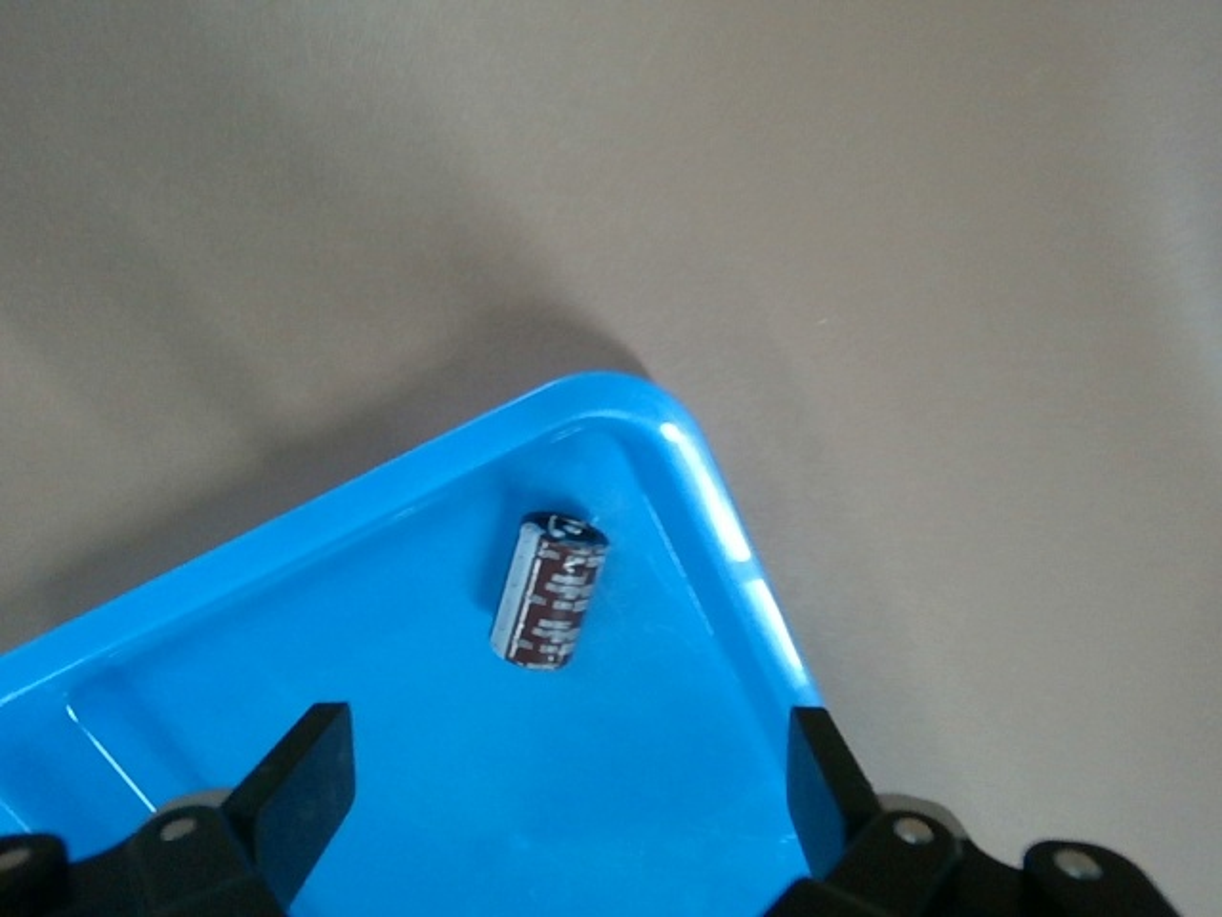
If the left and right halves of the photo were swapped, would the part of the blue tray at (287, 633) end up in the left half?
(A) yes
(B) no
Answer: B
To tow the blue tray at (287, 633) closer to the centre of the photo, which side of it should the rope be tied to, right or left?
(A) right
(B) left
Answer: A
